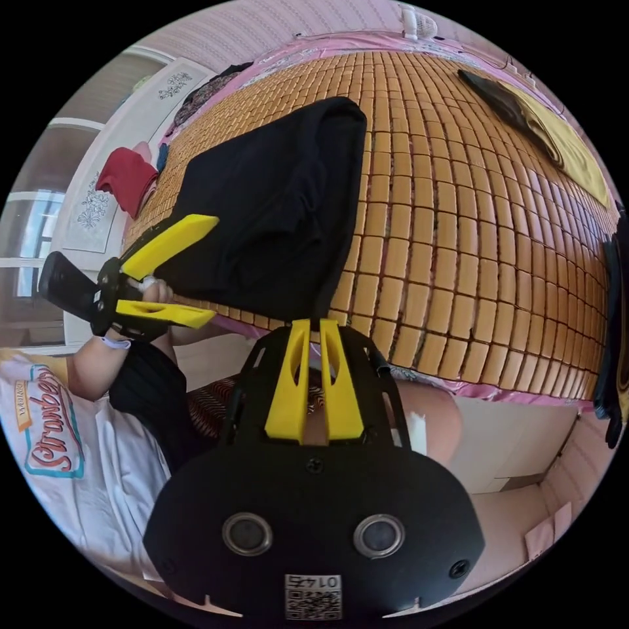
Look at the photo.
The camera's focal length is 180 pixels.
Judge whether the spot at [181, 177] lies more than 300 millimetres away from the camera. Yes
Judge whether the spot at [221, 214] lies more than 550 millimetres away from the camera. No
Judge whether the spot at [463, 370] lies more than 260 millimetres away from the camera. No
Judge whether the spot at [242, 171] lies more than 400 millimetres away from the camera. No
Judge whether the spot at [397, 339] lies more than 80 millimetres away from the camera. Yes
